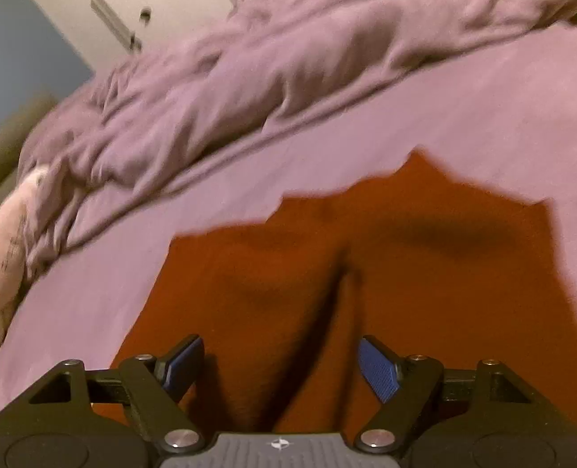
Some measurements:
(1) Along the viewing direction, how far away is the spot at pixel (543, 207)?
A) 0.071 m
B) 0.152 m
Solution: B
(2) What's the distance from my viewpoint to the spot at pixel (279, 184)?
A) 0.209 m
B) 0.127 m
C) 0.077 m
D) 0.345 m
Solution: D
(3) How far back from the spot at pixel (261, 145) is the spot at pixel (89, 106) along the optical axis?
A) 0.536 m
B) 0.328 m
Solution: A
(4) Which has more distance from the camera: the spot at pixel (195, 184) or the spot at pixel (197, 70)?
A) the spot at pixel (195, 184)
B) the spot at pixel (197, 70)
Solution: B
